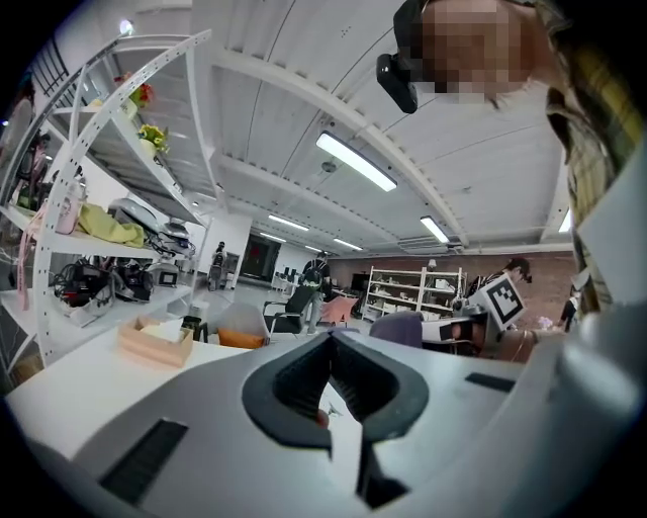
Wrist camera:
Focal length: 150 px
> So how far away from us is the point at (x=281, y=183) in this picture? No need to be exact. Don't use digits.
two hundred eighty-four centimetres
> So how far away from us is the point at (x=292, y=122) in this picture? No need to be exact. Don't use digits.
one hundred fifty-seven centimetres
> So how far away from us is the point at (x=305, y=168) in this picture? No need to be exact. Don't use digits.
two hundred forty-six centimetres
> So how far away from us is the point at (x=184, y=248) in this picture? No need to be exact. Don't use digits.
one hundred nineteen centimetres
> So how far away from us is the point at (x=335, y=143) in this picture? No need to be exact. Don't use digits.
one hundred forty-two centimetres
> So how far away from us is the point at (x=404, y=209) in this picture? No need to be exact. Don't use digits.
two hundred ninety-six centimetres
